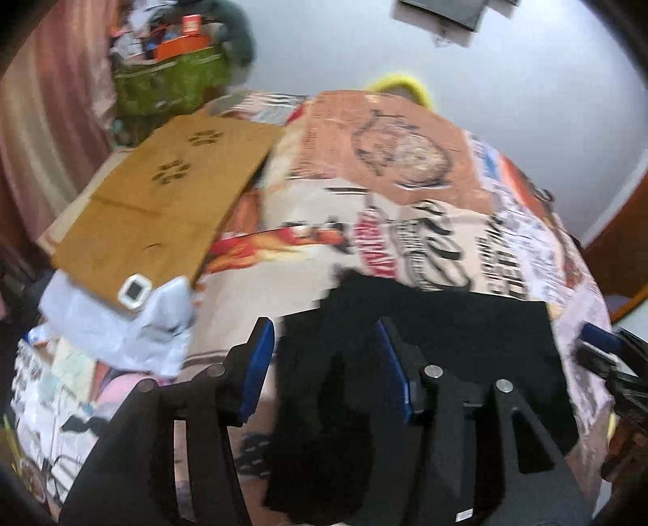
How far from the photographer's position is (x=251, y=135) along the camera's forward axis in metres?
0.500

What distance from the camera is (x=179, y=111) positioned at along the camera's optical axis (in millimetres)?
902

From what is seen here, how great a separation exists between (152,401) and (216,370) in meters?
0.028

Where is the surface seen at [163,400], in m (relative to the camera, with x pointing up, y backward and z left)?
(-0.046, -0.060, 0.054)

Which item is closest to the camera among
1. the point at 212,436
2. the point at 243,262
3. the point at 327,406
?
the point at 212,436

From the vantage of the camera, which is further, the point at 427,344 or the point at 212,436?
the point at 427,344

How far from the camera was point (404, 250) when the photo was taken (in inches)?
12.64

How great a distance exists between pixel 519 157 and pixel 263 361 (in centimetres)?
180.0

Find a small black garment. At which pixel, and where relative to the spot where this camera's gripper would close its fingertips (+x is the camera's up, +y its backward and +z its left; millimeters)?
[437, 335], offset (-30, -65, -98)

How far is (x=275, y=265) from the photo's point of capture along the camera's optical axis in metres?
0.251

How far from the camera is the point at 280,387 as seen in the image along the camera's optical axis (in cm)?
16.8

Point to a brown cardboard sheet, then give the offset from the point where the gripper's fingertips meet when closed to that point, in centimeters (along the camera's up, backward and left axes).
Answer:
[162, 210], offset (11.8, -21.3, 26.9)

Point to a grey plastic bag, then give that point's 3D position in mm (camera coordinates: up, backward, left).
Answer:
[122,319], at (-88, -277, 308)

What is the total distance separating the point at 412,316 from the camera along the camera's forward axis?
201 mm

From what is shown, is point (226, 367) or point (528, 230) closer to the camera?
point (226, 367)

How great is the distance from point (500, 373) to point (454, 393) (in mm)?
180

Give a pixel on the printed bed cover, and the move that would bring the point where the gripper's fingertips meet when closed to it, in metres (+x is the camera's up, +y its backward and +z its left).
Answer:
(405, 170), offset (0.224, -0.346, -0.167)

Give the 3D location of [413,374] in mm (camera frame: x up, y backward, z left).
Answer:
(-40, -77, -31)

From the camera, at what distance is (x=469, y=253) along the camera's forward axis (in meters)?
0.315

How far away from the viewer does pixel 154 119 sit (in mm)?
948

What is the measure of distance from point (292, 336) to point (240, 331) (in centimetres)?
4.9
